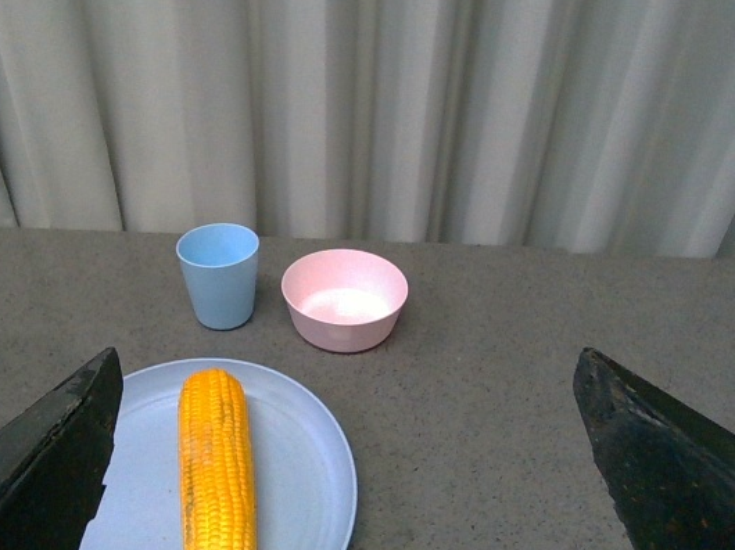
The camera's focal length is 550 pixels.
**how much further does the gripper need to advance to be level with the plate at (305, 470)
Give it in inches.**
Approximately 7.0 in.

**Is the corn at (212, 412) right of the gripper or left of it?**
Left.

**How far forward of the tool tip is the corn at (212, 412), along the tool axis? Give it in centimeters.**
Approximately 19.0 cm.

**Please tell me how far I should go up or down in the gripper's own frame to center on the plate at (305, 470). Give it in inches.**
Down by 10.5 in.

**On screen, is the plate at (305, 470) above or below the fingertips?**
Below.

